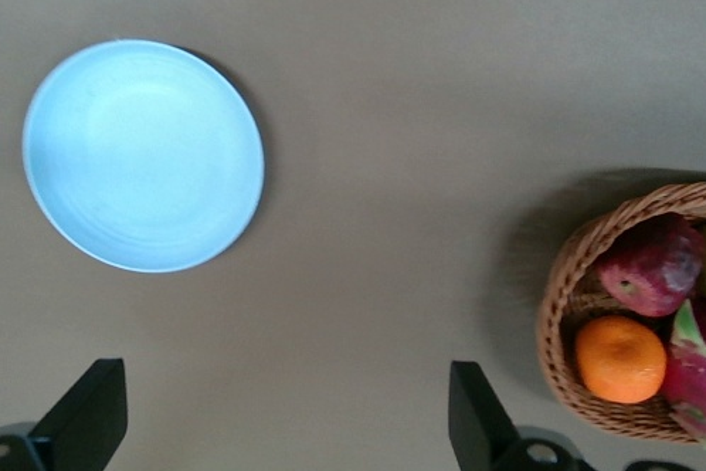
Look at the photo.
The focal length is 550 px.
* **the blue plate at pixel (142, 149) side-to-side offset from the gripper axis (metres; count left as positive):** +0.15
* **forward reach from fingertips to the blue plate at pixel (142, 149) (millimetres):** 317
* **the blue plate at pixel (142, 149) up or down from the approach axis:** up
